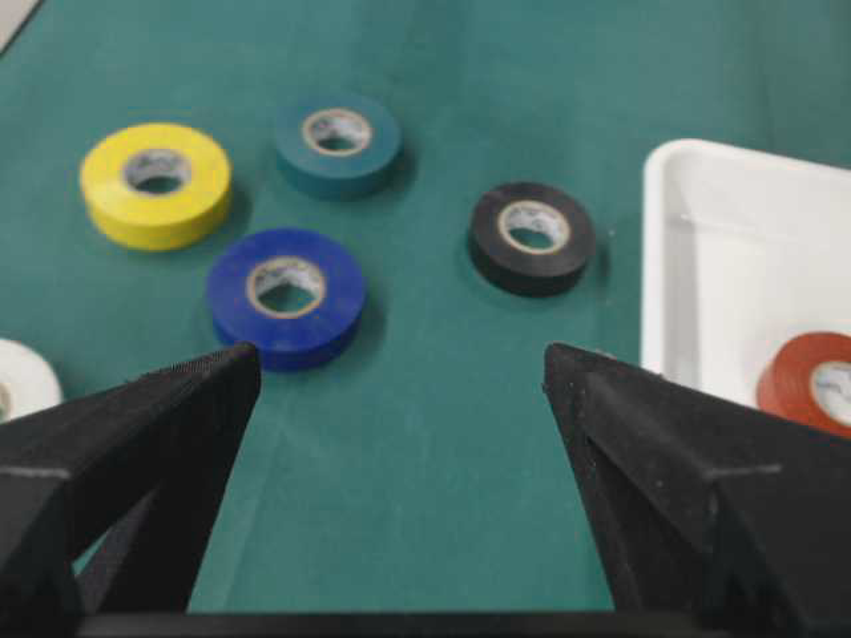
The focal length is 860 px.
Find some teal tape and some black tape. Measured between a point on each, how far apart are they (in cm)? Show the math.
Teal tape: pixel (338, 140), depth ~ 48.8 cm
Black tape: pixel (521, 271), depth ~ 43.0 cm
Difference in the image plane ~ 12.5 cm
Depth difference = 48.8 - 43.0 = 5.8 cm
Straight-line distance = sqrt(difference in the image plane**2 + depth difference**2) = sqrt(12.5**2 + 5.8**2) = 13.8 cm
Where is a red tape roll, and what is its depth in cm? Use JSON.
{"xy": [805, 386], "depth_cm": 40.1}
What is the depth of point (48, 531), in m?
0.083
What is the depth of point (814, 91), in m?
0.576
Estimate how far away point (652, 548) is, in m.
0.121
